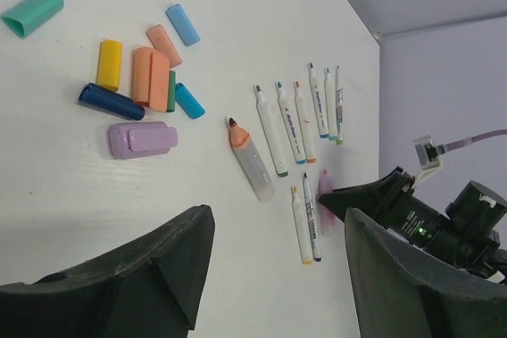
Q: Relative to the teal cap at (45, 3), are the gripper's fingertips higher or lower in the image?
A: lower
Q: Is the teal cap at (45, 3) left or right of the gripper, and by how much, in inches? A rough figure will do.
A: left by 5 in
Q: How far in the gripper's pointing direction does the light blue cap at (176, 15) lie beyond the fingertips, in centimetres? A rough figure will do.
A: 18 cm
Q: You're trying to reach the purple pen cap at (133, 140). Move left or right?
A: left
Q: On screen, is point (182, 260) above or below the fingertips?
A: below
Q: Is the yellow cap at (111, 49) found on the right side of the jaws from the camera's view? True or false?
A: false
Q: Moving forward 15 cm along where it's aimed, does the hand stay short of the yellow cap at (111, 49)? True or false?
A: false
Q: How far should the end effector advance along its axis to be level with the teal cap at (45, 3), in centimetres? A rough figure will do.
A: 10 cm
